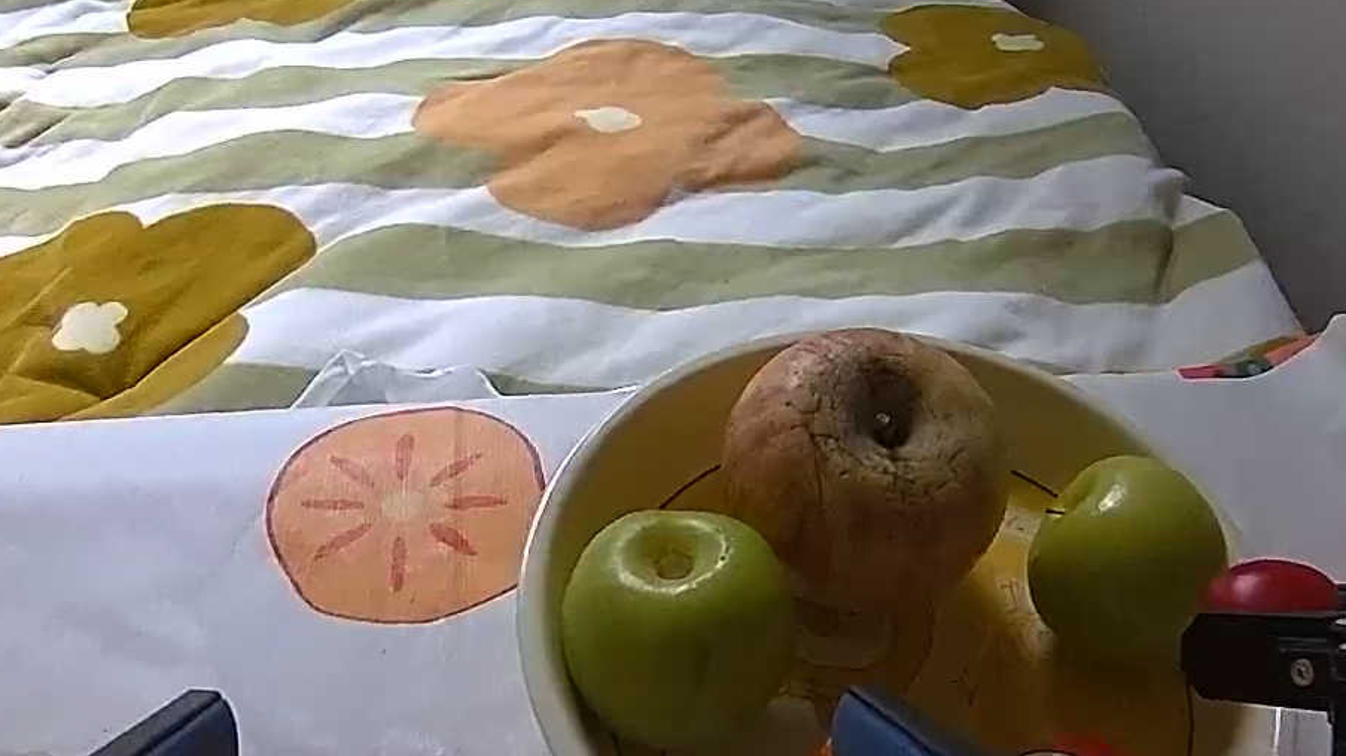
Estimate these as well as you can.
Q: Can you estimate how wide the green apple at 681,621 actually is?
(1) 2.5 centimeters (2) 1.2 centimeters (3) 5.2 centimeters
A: (3) 5.2 centimeters
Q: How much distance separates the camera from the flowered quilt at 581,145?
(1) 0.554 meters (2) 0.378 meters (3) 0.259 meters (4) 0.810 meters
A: (4) 0.810 meters
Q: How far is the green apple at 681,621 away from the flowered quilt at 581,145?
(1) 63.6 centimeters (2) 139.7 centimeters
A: (1) 63.6 centimeters
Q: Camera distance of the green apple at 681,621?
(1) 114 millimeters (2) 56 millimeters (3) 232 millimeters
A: (3) 232 millimeters
